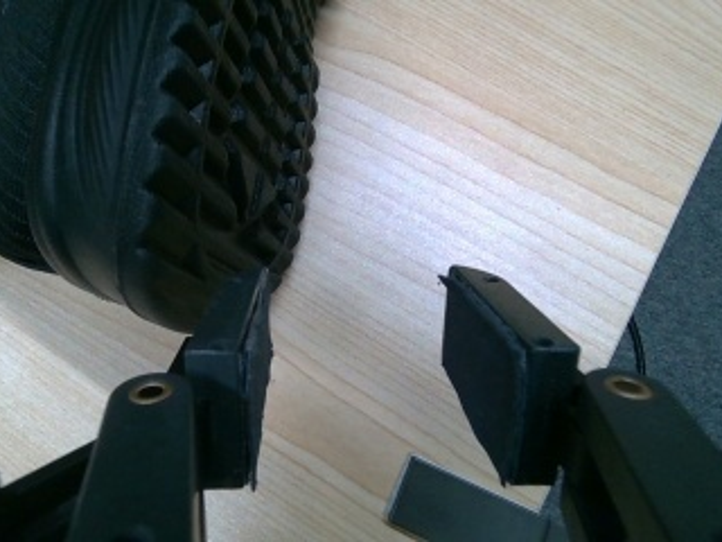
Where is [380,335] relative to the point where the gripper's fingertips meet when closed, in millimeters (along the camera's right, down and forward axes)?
(7, 15, 52)

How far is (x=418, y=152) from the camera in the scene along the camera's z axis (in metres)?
0.184

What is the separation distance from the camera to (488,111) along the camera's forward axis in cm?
19.2

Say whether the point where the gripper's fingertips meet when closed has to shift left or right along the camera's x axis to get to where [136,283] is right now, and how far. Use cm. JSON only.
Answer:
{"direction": "left", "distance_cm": 4.5}

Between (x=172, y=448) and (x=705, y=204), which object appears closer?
(x=172, y=448)

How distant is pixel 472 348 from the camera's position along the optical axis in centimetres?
9.1

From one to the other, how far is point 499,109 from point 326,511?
0.510ft

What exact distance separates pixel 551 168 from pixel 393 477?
4.84 inches

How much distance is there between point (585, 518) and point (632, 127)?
0.170 m

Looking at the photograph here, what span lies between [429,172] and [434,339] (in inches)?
2.41

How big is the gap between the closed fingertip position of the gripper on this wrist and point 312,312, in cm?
5.5

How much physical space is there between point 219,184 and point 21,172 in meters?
0.044

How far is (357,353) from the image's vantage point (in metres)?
0.162

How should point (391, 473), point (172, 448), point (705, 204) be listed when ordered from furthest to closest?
point (705, 204) → point (391, 473) → point (172, 448)

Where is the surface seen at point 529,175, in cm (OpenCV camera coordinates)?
(6.1, -3.5, 18.6)

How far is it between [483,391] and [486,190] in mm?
111

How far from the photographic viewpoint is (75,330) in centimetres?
15.4

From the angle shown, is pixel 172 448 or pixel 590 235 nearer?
pixel 172 448

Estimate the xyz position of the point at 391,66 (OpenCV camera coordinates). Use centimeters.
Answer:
(1.2, -8.0, 19.4)

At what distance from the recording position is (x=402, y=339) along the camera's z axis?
165 mm

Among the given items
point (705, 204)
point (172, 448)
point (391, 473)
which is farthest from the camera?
point (705, 204)

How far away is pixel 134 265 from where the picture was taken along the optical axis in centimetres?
9.5

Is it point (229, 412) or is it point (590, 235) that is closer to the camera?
point (229, 412)

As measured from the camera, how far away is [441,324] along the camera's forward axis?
0.168m

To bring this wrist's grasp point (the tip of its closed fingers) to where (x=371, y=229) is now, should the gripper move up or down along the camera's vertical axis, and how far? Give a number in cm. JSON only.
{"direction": "up", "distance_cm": 2.1}

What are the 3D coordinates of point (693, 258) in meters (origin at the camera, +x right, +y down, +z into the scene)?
(0.561, -0.021, 0.880)

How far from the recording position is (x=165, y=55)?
8.8 centimetres
